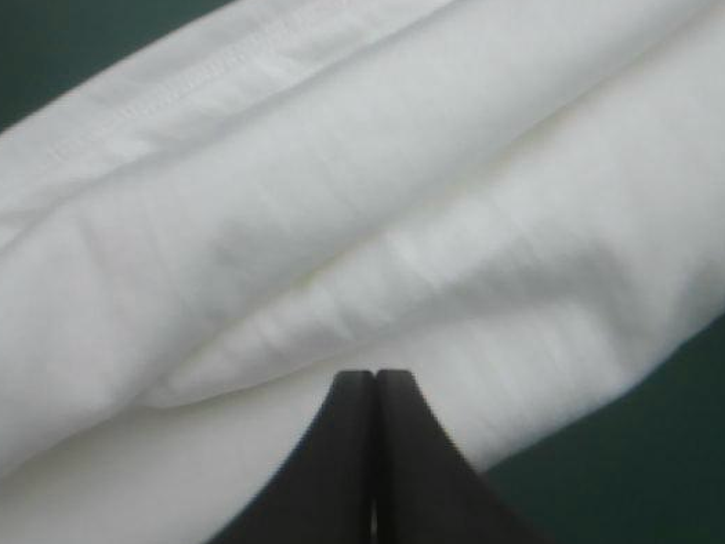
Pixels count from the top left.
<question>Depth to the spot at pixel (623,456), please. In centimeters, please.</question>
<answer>19.6</answer>
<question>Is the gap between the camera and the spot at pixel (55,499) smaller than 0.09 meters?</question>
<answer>no</answer>
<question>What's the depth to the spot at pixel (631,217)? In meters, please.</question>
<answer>0.191</answer>
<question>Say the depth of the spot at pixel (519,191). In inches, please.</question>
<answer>7.5</answer>
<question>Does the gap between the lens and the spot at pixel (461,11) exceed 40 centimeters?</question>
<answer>no</answer>
